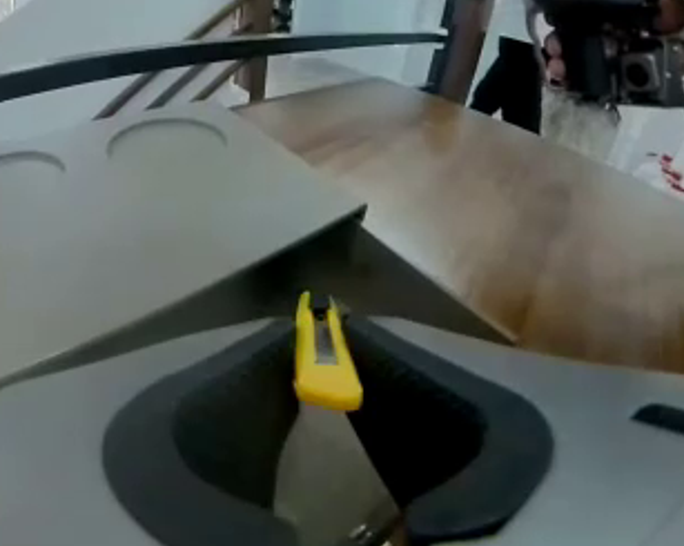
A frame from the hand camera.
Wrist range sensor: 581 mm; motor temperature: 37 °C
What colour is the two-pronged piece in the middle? Bright yellow
How far is the spot at 25,117 from me, looking through this camera in millimetres? 1263 mm
What is the depth value of the spot located at 92,244 in millimetres? 136 mm
Which is closer to the camera if you compare the spot at 105,199 and the spot at 462,157? the spot at 105,199
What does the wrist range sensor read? The wrist range sensor reads 581 mm.
Compared with the spot at 486,297, is the spot at 355,101 closer to the camera? no
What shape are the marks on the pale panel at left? The marks are rounded.
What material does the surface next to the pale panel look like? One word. Wood
